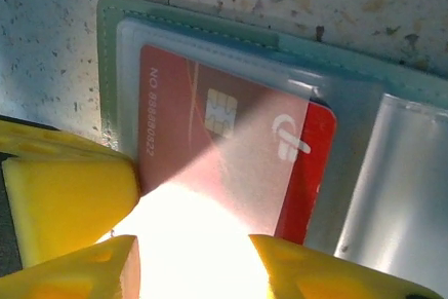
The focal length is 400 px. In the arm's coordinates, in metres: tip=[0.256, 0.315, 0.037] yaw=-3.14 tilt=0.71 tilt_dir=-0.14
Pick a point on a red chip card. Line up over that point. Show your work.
Red chip card: at (236, 133)
Spot straight below the gripper: (230, 223)
Offset right in the picture ≈ 0.000 m
Offset up in the picture ≈ 0.026 m
Picture right, in the arm's axes = (cos(yaw), sin(yaw)) = (cos(-3.14), sin(-3.14)) = (-1.000, -0.002)
Picture up, in the arm's axes = (-sin(yaw), cos(yaw)) = (0.002, -1.000)
Move = offset right × picture right + offset up × picture up = 0.000 × (-1.000, -0.002) + 0.026 × (0.002, -1.000) = (0.000, -0.026) m
New position = tip + move = (0.256, 0.315) + (0.000, -0.026) = (0.256, 0.289) m
Distance to move = √(0.000² + (-0.026)²) = 0.026 m
Lined up to begin with (within 0.02 m)? 0.026 ≥ 0.02, so no
